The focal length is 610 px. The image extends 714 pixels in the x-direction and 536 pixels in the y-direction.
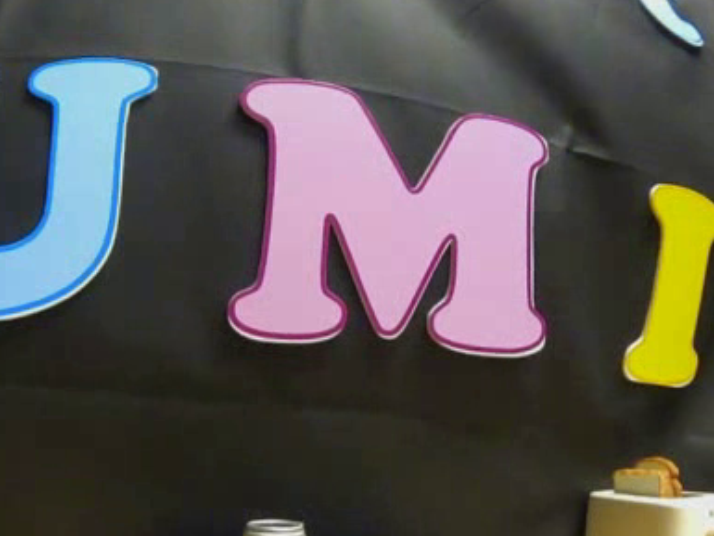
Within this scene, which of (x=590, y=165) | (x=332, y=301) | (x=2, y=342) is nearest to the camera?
(x=2, y=342)

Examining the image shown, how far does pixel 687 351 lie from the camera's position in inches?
28.11

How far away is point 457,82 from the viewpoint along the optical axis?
2.142 feet

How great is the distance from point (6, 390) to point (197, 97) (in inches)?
14.38

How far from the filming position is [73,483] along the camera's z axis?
44.7cm

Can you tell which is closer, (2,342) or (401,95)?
(2,342)

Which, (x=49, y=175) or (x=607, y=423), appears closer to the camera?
(x=49, y=175)

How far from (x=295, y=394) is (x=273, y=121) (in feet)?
0.978

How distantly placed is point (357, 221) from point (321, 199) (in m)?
0.040

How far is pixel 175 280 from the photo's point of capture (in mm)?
503

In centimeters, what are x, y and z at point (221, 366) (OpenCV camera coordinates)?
(-11.9, 9.7, 50.5)

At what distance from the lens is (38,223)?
0.472 meters

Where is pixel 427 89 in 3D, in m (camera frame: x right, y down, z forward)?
(0.086, -0.227, 0.636)

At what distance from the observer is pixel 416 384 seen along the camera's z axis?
570 mm

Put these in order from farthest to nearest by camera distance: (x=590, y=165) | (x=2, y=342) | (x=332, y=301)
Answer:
(x=590, y=165) > (x=332, y=301) > (x=2, y=342)

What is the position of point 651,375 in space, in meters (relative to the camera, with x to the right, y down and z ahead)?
(0.385, 0.126, 0.690)

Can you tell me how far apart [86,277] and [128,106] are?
0.201 metres

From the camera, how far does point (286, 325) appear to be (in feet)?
1.719

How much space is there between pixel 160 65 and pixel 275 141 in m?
0.151

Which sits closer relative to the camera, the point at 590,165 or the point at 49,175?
the point at 49,175

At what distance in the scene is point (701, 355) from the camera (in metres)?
0.724

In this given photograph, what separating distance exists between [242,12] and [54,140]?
10.41 inches

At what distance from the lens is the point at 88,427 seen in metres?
0.459
